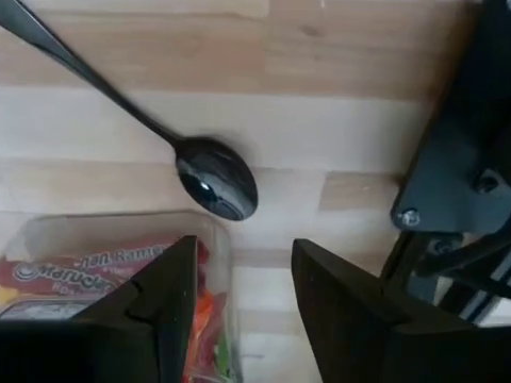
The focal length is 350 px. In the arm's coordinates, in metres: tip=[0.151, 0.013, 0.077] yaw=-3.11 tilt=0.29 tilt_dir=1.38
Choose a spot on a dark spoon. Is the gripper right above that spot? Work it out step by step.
Dark spoon: at (216, 181)
Spot straight below the gripper: (246, 124)
Error right in the picture ≈ -0.015 m
Error up in the picture ≈ -0.025 m
Picture right, in the arm's axes = (cos(yaw), sin(yaw)) = (cos(-3.11), sin(-3.11)) = (-1.000, -0.032)
Picture up, in the arm's axes = (-sin(yaw), cos(yaw)) = (0.032, -1.000)
Move = error right * picture right + error up * picture up = -0.015 * (-1.000, -0.032) + (-0.025) * (0.032, -1.000) = (0.014, 0.025) m
Goal = tip + move = (0.151, 0.013) + (0.014, 0.025) = (0.165, 0.038) m
Length of the move = sqrt(0.014^2 + 0.025^2) = 0.029 m
Lined up (within 0.02 m)? 0.029 >= 0.02, so no
